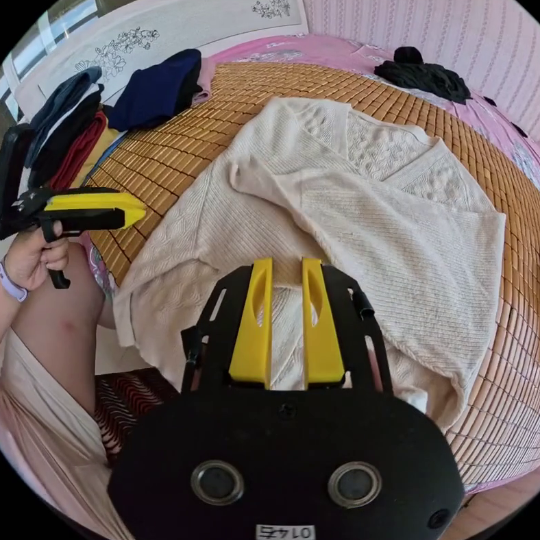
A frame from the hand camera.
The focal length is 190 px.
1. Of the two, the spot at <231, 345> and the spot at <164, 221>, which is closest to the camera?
The spot at <231, 345>.
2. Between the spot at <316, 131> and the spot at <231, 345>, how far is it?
About 0.338 m.
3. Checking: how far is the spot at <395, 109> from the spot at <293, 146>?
About 0.310 m.
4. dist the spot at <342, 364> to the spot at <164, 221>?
About 0.254 m.
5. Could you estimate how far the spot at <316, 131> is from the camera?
About 0.267 m.
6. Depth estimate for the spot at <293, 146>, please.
About 0.255 m.
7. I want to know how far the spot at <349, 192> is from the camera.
About 0.216 m.
